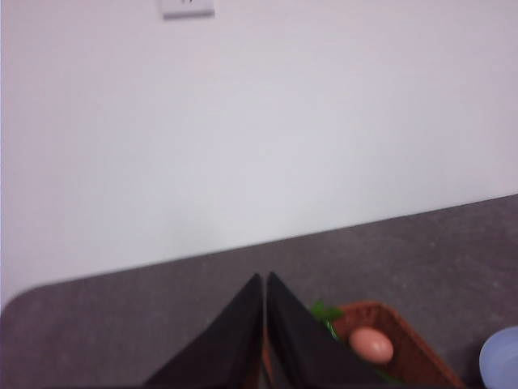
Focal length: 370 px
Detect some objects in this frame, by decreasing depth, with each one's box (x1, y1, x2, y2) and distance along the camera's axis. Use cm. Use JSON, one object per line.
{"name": "pink egg", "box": [349, 327, 393, 364], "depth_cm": 48.5}
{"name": "brown tray", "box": [262, 301, 465, 388], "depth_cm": 46.4}

